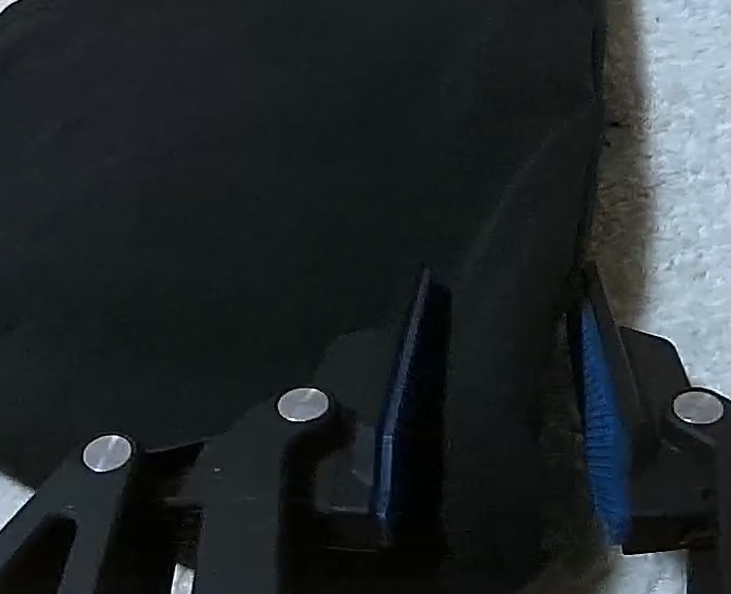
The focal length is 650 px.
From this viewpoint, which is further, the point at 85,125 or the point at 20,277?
the point at 85,125

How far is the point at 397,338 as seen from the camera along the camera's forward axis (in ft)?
0.314

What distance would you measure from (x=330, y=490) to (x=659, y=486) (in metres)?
0.038

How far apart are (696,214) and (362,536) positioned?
0.328 feet

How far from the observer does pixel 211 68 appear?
19.7 centimetres

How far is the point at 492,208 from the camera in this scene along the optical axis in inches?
5.23

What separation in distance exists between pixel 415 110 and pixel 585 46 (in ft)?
0.144

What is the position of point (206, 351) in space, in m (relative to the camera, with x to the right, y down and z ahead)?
(-0.037, 0.014, 0.151)

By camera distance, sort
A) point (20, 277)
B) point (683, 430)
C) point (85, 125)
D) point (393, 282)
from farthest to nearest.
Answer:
point (85, 125) → point (20, 277) → point (393, 282) → point (683, 430)

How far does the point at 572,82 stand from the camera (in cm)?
13.4

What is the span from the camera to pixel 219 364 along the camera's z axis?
0.486ft

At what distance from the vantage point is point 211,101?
7.42 inches

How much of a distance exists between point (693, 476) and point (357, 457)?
1.56 inches

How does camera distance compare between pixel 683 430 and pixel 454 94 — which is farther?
pixel 454 94

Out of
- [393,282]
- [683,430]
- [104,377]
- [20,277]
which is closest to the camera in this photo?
[683,430]

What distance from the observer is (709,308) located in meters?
0.114

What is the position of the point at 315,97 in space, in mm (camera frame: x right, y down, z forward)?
(-14, -53, 170)

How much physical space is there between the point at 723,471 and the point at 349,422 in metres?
0.045

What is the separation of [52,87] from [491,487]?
236mm

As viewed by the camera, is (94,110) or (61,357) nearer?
(61,357)

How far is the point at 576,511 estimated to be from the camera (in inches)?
4.24

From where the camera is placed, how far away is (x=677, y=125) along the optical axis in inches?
5.46

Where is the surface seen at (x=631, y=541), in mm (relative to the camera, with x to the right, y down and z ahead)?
(28, 30, 67)
